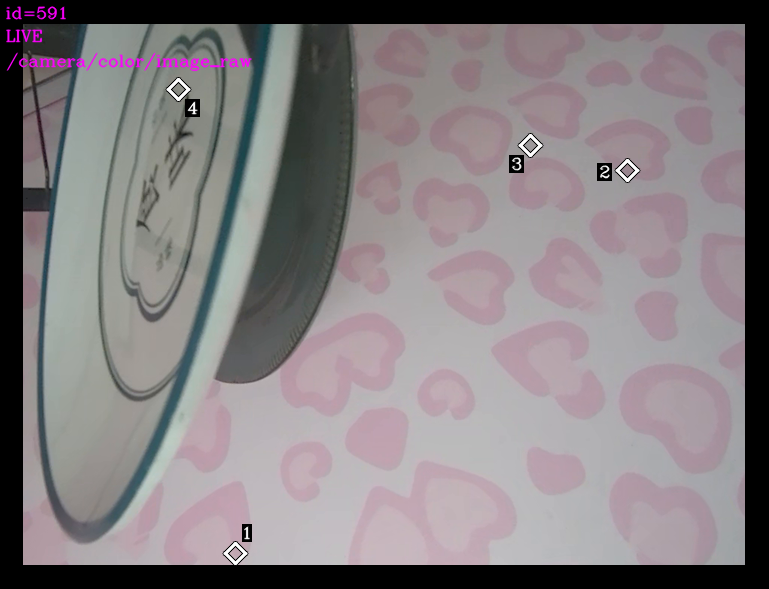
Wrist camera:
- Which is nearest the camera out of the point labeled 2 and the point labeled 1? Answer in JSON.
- {"result": "point labeled 1"}
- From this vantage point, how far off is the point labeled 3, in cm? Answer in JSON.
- {"result_cm": 48.6}
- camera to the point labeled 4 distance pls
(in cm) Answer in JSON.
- {"result_cm": 14.8}
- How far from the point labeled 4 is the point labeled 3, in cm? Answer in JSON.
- {"result_cm": 39.1}
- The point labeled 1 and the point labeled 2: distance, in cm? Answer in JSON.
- {"result_cm": 42.8}
